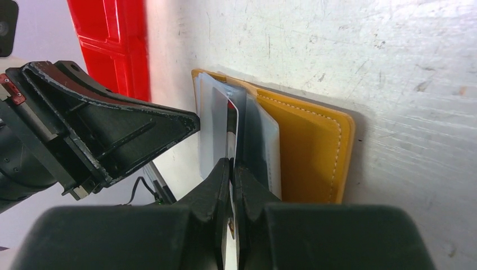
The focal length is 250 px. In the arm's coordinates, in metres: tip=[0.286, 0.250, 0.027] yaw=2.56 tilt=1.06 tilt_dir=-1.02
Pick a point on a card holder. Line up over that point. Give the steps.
Card holder: pixel (316, 127)
Spot straight below the gripper: (259, 154)
Gap right in the picture ≈ 0.045 m
Gap up in the picture ≈ 0.040 m
Picture right, in the arm's axes = (cos(yaw), sin(yaw)) = (cos(2.56), sin(2.56)) = (-0.836, 0.549)
Picture up, in the arm's axes = (-sin(yaw), cos(yaw)) = (-0.549, -0.836)
Move = gap right × picture right + gap up × picture up = 0.045 × (-0.836, 0.549) + 0.040 × (-0.549, -0.836) = (-0.060, -0.009) m
Goal = tip + move = (0.286, 0.250) + (-0.060, -0.009) = (0.226, 0.241) m
Length of the move = √((-0.060)² + (-0.009)²) = 0.061 m
Lined up already (within 0.02 m)? 0.061 ≥ 0.02, so no
